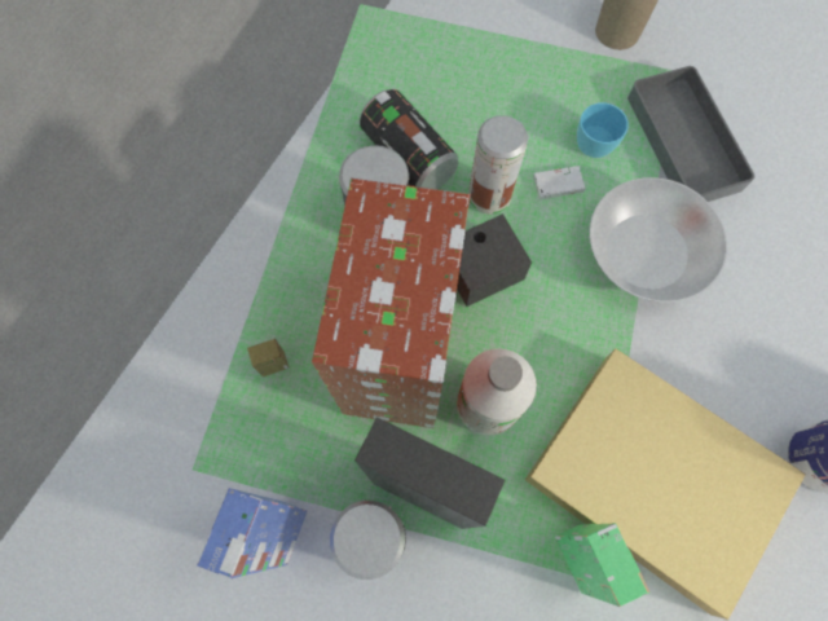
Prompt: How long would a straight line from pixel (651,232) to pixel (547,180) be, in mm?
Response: 139

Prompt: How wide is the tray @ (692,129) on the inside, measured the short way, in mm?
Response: 81

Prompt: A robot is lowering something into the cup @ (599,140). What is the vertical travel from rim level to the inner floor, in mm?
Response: 39

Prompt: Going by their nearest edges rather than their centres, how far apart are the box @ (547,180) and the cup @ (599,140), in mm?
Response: 21

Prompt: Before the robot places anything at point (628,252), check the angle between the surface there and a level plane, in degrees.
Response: 0

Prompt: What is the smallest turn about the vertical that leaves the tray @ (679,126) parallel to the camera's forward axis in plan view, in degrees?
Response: 18

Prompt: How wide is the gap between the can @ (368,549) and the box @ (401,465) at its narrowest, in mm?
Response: 15

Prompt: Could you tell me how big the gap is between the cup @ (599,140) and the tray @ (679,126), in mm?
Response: 38

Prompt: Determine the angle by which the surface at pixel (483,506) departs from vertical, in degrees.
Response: 90

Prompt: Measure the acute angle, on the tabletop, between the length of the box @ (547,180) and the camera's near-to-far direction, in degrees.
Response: 79

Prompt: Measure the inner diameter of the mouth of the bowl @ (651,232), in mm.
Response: 152

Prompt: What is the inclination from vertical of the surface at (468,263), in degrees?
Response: 90

